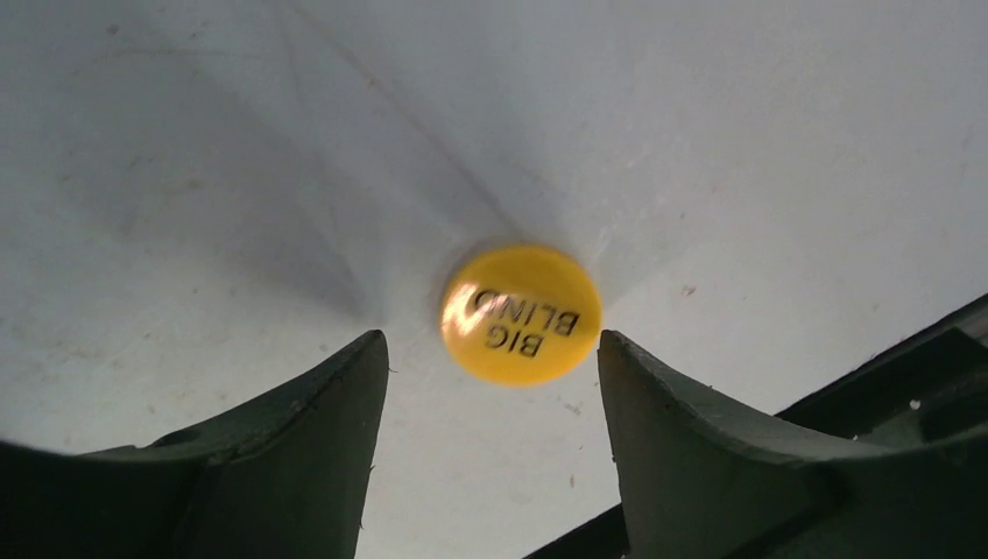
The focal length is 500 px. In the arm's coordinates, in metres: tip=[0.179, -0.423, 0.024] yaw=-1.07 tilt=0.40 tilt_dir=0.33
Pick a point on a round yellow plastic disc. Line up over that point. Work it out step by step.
Round yellow plastic disc: pixel (520, 315)
Going straight down, the gripper lands at: (490, 330)
Gap right in the image: about 0.010 m
Gap up in the image: about 0.005 m
Image right, in the arm's axes = (cos(yaw), sin(yaw)) = (cos(-1.07), sin(-1.07)) = (0.480, -0.877)
Image up, in the arm's axes = (-sin(yaw), cos(yaw)) = (0.877, 0.480)
Move = gap right * image right + gap up * image up = 0.010 * (0.480, -0.877) + 0.005 * (0.877, 0.480) = (0.009, -0.006) m
Target = tip + move = (0.179, -0.423) + (0.009, -0.006) = (0.188, -0.429) m
Length of the move = sqrt(0.009^2 + (-0.006)^2) = 0.011 m
Already lined up (within 0.02 m)? 0.011 < 0.02, so yes
